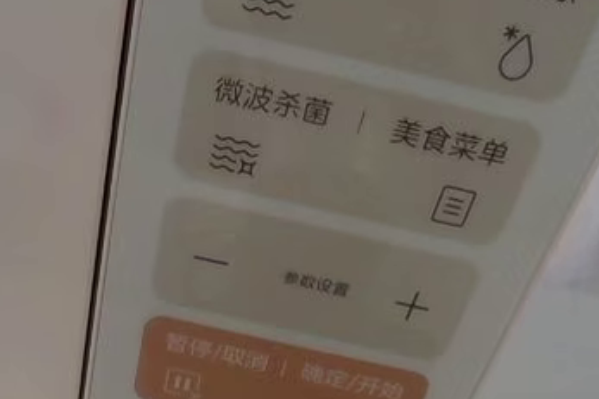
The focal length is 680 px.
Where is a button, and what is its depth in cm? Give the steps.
Location: (239, 263)
Opposite edges: (160, 246), (462, 314)
Size in pixels = sqrt((462 - 160)^2 + (314 - 246)^2) = 310 px
Physical size ≈ 5.8 cm
Distance = focal length * physical size / size in pixels = 680 * 5.8 / 310 = 12.7 cm
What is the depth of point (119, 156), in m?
0.118
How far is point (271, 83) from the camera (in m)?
0.108
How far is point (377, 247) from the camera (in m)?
0.121
